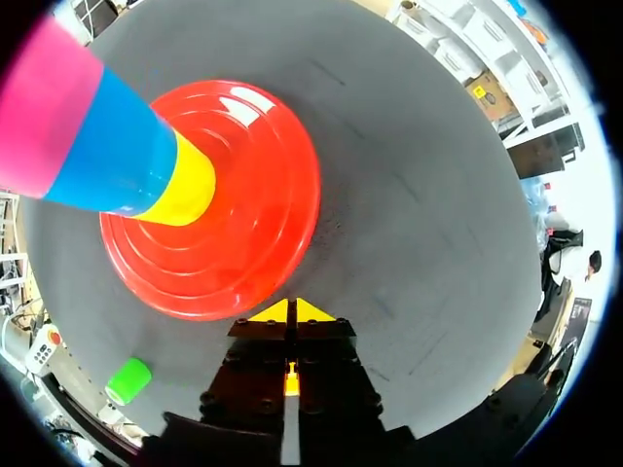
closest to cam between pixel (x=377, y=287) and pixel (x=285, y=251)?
pixel (x=285, y=251)

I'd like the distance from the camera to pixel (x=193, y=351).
12.7 cm

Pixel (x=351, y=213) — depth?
14.0 cm

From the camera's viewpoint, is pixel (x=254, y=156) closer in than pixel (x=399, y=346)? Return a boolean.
true

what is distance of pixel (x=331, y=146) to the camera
14.0 cm

